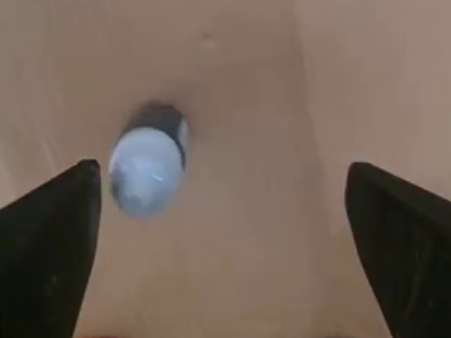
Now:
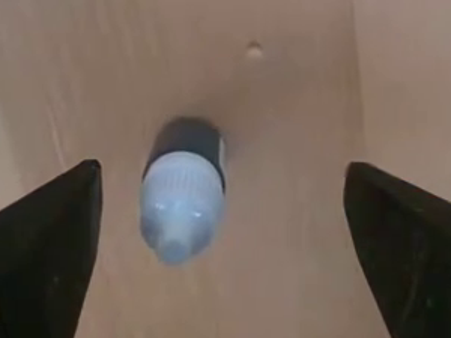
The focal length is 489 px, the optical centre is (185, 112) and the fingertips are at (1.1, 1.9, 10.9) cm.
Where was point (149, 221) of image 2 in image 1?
[116, 183]
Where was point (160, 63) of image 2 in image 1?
[126, 56]
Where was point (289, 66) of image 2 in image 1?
[240, 55]
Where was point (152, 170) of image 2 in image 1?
[120, 144]
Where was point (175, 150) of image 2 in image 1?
[139, 127]
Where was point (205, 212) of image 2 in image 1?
[165, 176]
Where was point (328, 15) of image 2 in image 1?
[271, 10]
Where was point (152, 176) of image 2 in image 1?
[120, 149]
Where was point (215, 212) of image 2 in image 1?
[173, 175]
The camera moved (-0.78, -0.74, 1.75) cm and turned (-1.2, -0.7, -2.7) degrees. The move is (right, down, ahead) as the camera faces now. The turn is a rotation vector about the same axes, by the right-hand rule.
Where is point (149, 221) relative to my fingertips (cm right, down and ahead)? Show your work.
Match in image 1: (116, 183)
Lens distortion: small
Corrected for the turn = (116, 183) rotated by (1.2, 0.7, 2.7) degrees = (119, 169)
Shift in y = 169 − 221 = -52 px
Pixels from centre = 169 − 112 = 57 px
Depth = (focal length × move down − pixels from centre × move ahead) / shift = (489 × (-0.74) − 57 × 1.75) / (-52) = (-361.86 − 99.75) / (-52) = -461.61 / (-52) = 8.9 cm
Right of the camera = (x − centre x) × depth / focal length = (149 − 185) × 8.9 / 489 = -0.7 cm
Down from the camera = (y − centre y) × depth / focal length = (221 − 112) × 8.9 / 489 = 2.0 cm
From the fingertips = (right, down, depth) − fingertips = (-0.7, 2.0, 8.9) − (1.1, 1.9, 10.9) = (-1.8, 0.1, -2.0) cm
Between the fingers? yes
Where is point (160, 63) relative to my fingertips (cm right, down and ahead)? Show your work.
Match in image 1: (126, 56)
Lens distortion: small
Corrected for the turn = (126, 56) rotated by (1.2, 0.7, 2.7) degrees = (135, 43)
Shift in x = 135 − 160 = -25 px
Pixels from centre = 135 − 185 = -50 px
Depth = (focal length × move right − pixels from centre × move ahead) / shift = (489 × (-0.78) − (-50) × 1.75) / (-25) = (-381.42 − (-87.5)) / (-25) = -293.92 / (-25) = 11.8 cm
Right of the camera = (x − centre x) × depth / focal length = (160 − 185) × 11.8 / 489 = -0.6 cm
Down from the camera = (y − centre y) × depth / focal length = (63 − 112) × 11.8 / 489 = -1.2 cm
From the fingertips = (right, down, depth) − fingertips = (-0.6, -1.2, 11.8) − (1.1, 1.9, 10.9) = (-1.7, -3.1, 0.9) cm
Between the fingers? no
